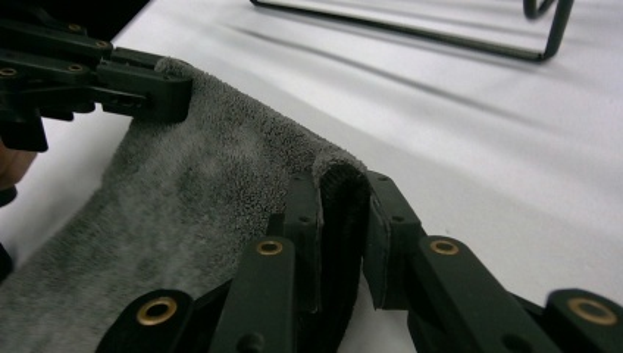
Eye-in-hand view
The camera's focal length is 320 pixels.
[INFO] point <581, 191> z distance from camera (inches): 4
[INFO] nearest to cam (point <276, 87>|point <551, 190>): point <551, 190>
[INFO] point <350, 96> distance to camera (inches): 6
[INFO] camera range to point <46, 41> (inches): 6
